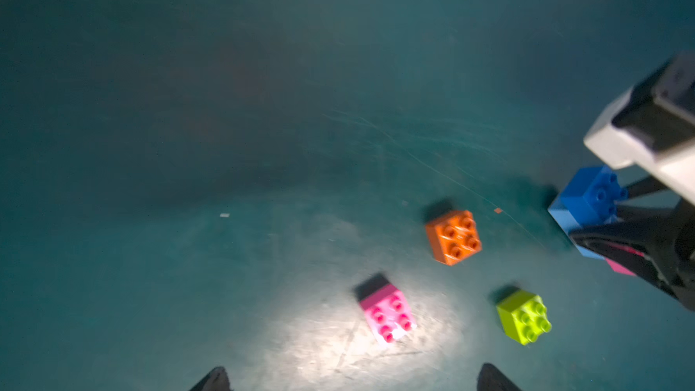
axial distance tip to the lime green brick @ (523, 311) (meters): 0.104
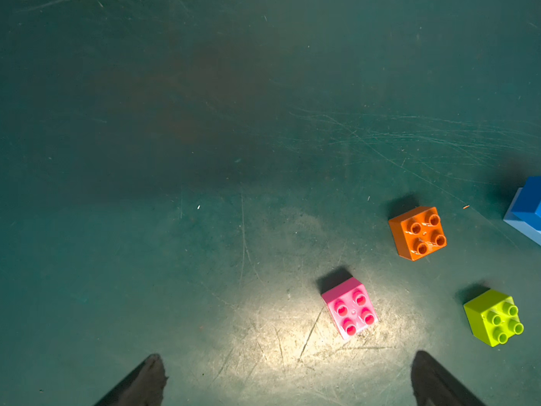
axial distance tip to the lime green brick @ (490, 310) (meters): 0.093
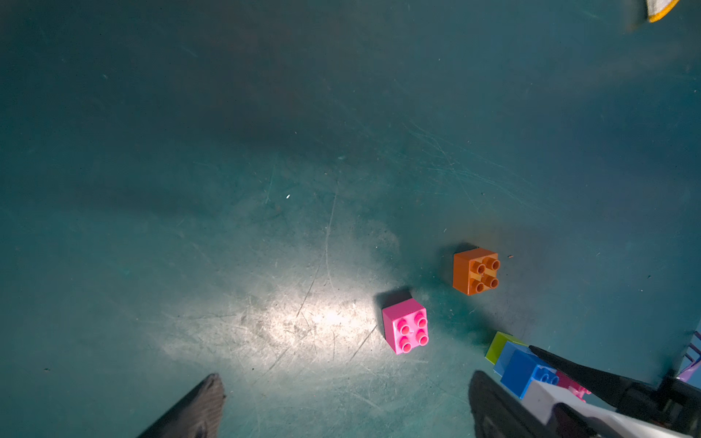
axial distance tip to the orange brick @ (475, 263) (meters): 0.110
